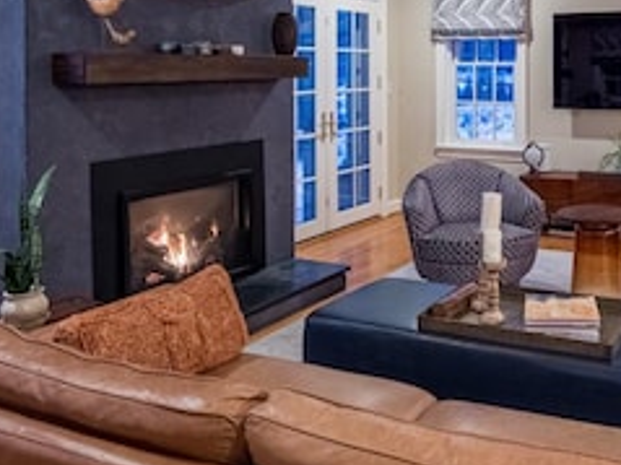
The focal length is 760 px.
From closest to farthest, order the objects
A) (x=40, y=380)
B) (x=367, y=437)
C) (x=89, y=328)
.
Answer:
(x=367, y=437)
(x=40, y=380)
(x=89, y=328)

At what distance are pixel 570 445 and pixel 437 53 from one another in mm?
5326

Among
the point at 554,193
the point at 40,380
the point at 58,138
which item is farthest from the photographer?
the point at 554,193

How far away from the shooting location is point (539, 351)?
2553mm

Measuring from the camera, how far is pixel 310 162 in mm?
6442

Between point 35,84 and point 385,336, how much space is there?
2031 millimetres

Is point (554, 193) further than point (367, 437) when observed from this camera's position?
Yes

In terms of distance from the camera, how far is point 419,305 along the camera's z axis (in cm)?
315

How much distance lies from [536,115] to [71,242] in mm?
3940

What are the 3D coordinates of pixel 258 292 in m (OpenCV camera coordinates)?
(-0.25, 0.32, 4.62)

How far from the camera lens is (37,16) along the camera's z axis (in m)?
3.74

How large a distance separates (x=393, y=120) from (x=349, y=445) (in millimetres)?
5969

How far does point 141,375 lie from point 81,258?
2409 millimetres

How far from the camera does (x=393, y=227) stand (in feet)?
22.4

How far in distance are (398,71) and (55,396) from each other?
18.7 feet

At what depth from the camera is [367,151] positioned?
7.03m

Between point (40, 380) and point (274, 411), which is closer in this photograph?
point (274, 411)

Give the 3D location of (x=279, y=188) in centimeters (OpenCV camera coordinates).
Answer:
(-17, -31, 519)

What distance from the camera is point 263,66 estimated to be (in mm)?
4654

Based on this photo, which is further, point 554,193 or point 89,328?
point 554,193

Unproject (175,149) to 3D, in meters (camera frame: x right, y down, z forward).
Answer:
(-0.70, -0.49, 4.50)

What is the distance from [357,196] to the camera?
23.0 feet

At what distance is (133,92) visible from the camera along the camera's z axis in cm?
424
